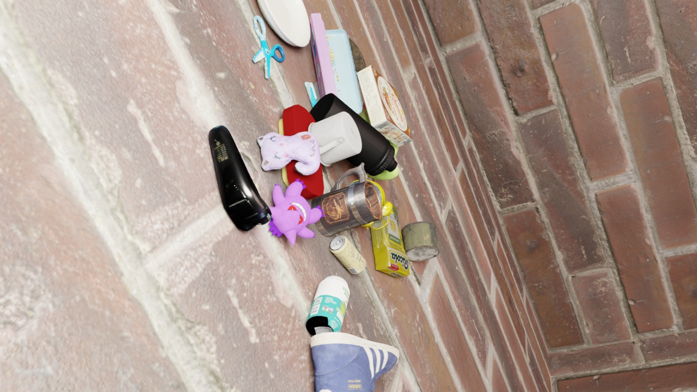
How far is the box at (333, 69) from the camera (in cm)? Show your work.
Edges: (311, 13), (360, 113)
Real span ≈ 23.7 cm
Span in the image = √((360 − 311)² + (113 − 13)²) = 111 px
Focal length ≈ 500 px
Distance from the camera = focal length × real span / span in the image = 500 × 23.7 / 111 = 106.8 cm
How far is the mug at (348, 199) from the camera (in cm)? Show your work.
Edges: (315, 224), (381, 196)
Real span ≈ 13.4 cm
Span in the image = √((381 − 315)² + (224 − 196)²) = 72 px
Distance from the camera = focal length × real span / span in the image = 500 × 13.4 / 72 = 93.1 cm
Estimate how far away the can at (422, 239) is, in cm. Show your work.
Edges: (417, 221), (424, 260)
Real span ≈ 10.2 cm
Span in the image = √((424 − 417)² + (260 − 221)²) = 40 px
Distance from the camera = focal length × real span / span in the image = 500 × 10.2 / 40 = 127.5 cm
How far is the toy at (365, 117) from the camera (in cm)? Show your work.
Edges: (365, 109), (378, 180)
Real span ≈ 16.9 cm
Span in the image = √((378 − 365)² + (180 − 109)²) = 72 px
Distance from the camera = focal length × real span / span in the image = 500 × 16.9 / 72 = 117.4 cm
